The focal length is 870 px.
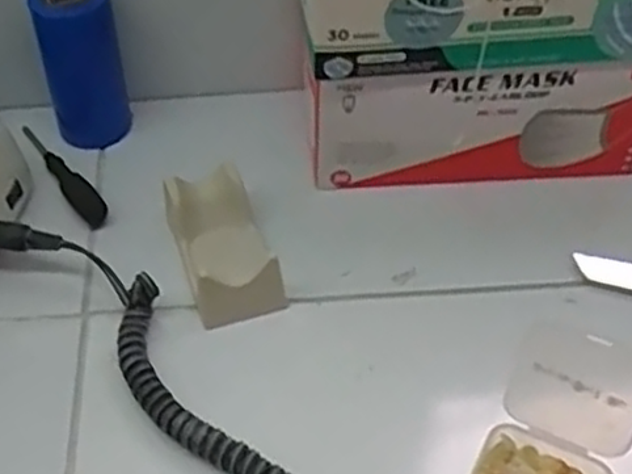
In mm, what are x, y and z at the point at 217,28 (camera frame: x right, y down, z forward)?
(-74, -154, 640)

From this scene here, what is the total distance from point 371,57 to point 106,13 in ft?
0.515

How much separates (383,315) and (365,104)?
11.6 cm

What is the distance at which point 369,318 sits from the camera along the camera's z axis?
473 mm

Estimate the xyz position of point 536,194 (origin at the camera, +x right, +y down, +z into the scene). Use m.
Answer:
(0.128, -0.024, 0.526)

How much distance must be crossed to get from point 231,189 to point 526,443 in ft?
0.687

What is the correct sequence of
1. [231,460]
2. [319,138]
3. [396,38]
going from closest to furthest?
[231,460] < [396,38] < [319,138]

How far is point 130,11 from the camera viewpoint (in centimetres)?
57.7

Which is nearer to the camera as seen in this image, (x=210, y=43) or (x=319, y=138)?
(x=319, y=138)

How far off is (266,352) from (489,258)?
0.435ft

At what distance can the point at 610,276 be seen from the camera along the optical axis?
1.604 feet

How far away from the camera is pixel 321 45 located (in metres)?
0.447

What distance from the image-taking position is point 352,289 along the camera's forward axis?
48.3cm

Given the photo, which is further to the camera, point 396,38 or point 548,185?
point 548,185

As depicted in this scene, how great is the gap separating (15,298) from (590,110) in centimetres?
33.6

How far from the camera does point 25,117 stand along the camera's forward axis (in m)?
0.554

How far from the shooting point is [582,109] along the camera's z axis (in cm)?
50.0

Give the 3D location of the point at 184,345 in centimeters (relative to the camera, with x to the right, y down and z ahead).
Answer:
(-7.1, 5.8, 45.9)

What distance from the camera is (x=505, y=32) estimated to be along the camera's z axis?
0.450 metres

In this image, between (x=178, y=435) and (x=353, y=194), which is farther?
(x=353, y=194)

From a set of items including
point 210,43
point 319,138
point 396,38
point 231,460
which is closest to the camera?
point 231,460

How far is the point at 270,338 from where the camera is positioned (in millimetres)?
469

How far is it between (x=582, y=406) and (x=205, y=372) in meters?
0.190
